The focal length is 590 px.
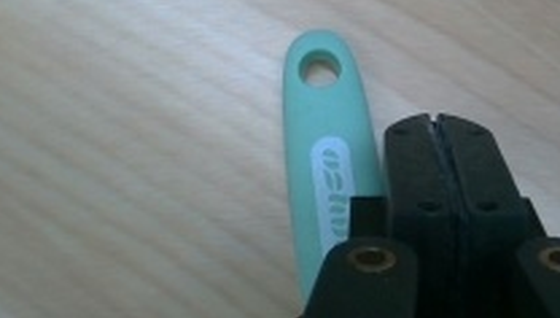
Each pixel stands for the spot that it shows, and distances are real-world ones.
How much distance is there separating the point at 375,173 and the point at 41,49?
77 millimetres

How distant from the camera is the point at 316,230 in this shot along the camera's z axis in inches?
3.71

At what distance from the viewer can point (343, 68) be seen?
114mm

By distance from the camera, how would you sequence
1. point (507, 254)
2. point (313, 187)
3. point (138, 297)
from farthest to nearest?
point (138, 297) → point (313, 187) → point (507, 254)

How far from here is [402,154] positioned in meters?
0.09

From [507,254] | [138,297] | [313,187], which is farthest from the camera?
[138,297]

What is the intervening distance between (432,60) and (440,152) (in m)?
0.04

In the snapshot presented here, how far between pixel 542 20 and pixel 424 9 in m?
0.03

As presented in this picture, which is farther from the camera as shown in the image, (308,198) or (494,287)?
(308,198)

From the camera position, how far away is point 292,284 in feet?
0.37

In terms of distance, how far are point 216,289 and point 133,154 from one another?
31mm

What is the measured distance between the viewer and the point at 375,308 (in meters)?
0.06

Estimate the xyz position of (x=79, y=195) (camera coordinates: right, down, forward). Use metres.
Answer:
(-0.037, 0.007, 0.121)

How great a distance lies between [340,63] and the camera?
11.6 cm

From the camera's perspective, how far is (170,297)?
0.12 metres

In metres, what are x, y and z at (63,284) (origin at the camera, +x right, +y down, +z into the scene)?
(-0.039, 0.023, 0.118)

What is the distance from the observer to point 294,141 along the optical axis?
106 mm

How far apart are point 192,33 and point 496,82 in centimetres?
6.3

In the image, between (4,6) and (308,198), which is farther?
(4,6)

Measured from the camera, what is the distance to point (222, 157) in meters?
0.12

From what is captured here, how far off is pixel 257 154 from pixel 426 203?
4.8 centimetres

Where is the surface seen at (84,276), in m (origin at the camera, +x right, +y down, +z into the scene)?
(-0.035, 0.022, 0.118)
